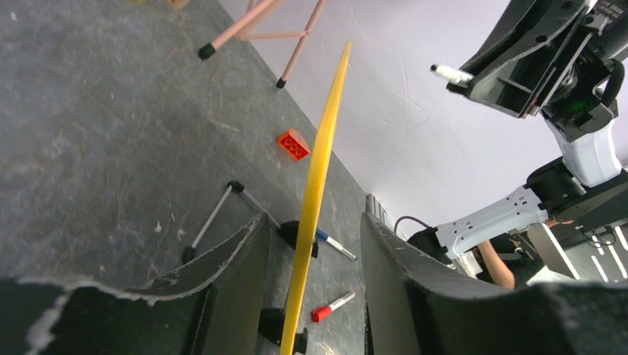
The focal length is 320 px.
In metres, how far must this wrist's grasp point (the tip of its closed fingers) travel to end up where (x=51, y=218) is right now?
0.212

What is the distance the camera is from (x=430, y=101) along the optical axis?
2.760ft

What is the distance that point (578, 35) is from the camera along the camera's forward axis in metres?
0.270

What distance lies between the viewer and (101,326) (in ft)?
0.122

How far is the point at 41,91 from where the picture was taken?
0.276 meters

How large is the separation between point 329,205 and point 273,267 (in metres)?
0.277

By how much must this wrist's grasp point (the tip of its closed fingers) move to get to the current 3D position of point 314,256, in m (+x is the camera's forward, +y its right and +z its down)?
(0.333, -0.005, 0.098)

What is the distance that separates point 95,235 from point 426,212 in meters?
0.915

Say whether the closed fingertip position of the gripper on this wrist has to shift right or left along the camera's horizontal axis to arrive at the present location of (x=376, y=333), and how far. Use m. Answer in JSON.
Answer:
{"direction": "right", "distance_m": 0.021}

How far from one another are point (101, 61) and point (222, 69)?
256 mm

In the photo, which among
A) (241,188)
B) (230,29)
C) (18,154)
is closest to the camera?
(18,154)

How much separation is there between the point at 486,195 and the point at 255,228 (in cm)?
98.9

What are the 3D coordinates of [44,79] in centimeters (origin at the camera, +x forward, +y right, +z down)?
(28.4, -24.6, -8.9)

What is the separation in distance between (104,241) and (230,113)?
0.317 m

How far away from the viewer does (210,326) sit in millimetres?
64

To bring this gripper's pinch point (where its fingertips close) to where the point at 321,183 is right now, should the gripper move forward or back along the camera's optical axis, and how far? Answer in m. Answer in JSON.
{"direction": "back", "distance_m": 0.026}

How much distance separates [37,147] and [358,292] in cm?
49.5

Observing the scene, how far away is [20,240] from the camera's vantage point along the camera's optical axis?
21.1 cm

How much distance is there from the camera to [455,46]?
0.772 meters

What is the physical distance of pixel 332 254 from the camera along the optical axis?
57.1 cm

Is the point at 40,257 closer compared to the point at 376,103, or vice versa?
the point at 40,257

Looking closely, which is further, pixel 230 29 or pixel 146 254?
pixel 230 29

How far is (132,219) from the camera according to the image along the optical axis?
28.5 cm

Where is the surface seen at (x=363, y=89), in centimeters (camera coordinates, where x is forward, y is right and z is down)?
(84.2, 11.5, -23.5)

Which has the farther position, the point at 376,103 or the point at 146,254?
the point at 376,103

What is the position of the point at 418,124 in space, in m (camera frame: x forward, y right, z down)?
(0.873, 0.271, -0.149)

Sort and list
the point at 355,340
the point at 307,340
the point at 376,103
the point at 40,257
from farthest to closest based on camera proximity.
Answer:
the point at 376,103 → the point at 355,340 → the point at 307,340 → the point at 40,257
